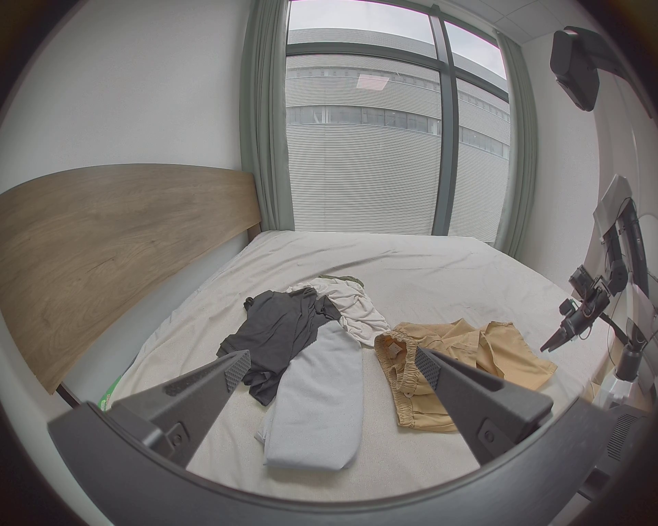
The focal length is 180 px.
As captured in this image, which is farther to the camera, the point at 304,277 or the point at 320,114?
the point at 320,114

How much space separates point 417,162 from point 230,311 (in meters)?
1.70

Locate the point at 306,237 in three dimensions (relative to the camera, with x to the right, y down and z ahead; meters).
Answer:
(-0.157, -0.176, 1.219)

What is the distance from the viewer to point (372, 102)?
1124 millimetres

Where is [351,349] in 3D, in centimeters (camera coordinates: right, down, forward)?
(5.1, 20.3, 38.9)

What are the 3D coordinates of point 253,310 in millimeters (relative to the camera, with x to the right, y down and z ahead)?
(-219, 136, 481)

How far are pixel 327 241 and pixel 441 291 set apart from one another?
2.489ft

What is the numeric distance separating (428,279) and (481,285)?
263 millimetres

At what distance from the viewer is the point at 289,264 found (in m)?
0.82

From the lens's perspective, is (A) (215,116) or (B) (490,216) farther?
(B) (490,216)

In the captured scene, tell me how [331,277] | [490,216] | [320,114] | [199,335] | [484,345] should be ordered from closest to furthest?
1. [484,345]
2. [199,335]
3. [331,277]
4. [320,114]
5. [490,216]

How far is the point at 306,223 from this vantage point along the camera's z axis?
1496 millimetres

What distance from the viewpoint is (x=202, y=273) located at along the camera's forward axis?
2.329 feet

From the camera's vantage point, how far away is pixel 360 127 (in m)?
1.21

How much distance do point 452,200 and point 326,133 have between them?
4.004ft

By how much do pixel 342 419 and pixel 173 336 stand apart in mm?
452

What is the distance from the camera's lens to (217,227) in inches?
31.23

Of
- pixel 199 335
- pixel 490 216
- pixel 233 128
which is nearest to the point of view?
pixel 199 335

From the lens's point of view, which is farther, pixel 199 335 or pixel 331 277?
pixel 331 277

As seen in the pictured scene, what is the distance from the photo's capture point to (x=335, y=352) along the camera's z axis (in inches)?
14.72

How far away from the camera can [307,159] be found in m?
1.31

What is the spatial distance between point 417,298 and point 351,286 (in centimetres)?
24.2

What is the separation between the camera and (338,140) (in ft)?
4.12
